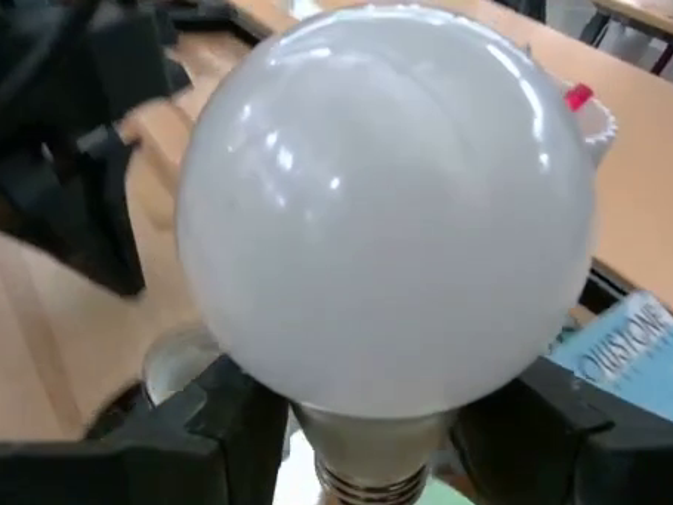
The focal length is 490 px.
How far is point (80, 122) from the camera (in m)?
0.17
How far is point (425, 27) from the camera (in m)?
0.06
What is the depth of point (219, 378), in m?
0.08
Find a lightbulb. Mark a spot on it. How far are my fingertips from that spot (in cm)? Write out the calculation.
Where the fingertips would meet: pixel (370, 350), depth ≈ 10.9 cm
Lightbulb: pixel (386, 208), depth ≈ 5.6 cm
Forward = object depth − fingertip depth = 5.6 − 10.9 = -5.3 cm
Right of the fingertips ≈ -0.3 cm
Down from the fingertips ≈ -2.5 cm
Straight-line distance = √(forward² + right² + down²) = √((-5.3)² + (-0.3)² + (-2.5)²) = 5.9 cm
